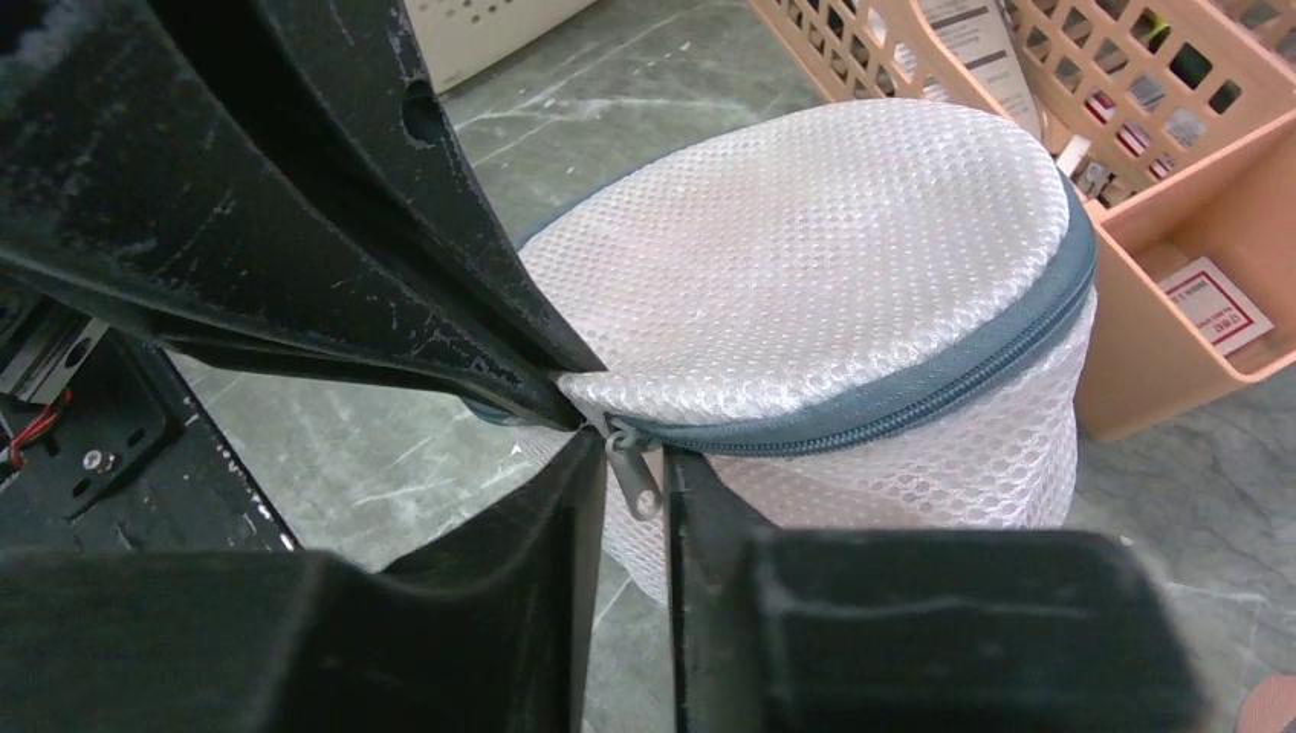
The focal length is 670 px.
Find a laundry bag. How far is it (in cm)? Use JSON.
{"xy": [821, 281], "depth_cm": 15.0}
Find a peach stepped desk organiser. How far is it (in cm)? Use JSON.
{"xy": [1159, 359], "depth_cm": 21.0}
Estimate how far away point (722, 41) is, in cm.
36.7
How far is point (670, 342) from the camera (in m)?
0.15
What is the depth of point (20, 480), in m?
0.34
